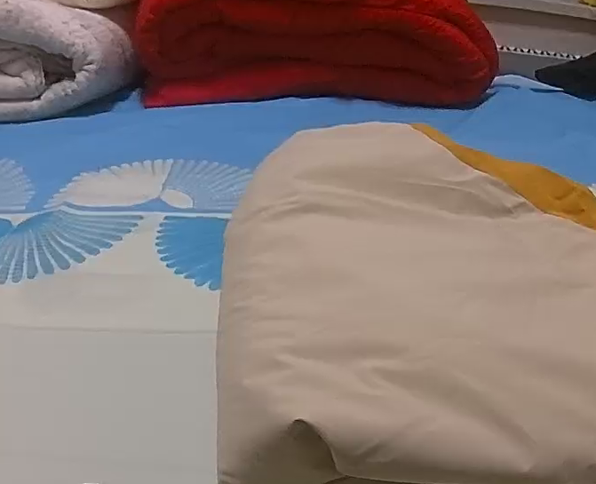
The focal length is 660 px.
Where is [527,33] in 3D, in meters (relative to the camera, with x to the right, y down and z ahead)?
(0.549, -0.525, 1.511)

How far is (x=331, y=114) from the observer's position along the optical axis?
102.3cm

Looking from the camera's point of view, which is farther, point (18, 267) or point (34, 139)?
point (34, 139)

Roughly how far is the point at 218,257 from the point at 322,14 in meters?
0.54

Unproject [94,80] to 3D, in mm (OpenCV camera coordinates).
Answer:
(-328, -267, 1024)

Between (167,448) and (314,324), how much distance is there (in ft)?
0.43

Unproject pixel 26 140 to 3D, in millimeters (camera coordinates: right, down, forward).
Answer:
(-417, -165, 961)

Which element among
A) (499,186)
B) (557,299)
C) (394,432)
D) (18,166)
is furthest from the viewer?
(18,166)

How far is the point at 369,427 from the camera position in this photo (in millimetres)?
309

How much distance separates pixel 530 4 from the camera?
148.7cm

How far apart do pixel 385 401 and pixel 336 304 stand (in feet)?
0.26

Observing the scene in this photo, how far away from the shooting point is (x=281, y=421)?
0.31 m

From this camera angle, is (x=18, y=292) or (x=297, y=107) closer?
(x=18, y=292)

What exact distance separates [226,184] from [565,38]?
112.0 cm

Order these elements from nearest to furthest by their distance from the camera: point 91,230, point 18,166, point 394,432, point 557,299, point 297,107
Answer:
point 394,432
point 557,299
point 91,230
point 18,166
point 297,107

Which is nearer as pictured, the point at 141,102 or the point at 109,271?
the point at 109,271

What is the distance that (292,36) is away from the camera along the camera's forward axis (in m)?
1.03

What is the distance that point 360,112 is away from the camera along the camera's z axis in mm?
1038

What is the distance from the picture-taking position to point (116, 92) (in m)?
1.17

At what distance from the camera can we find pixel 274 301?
0.40 metres

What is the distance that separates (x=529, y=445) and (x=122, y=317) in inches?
13.85

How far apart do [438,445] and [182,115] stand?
0.82 meters

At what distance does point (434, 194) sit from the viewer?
20.72 inches
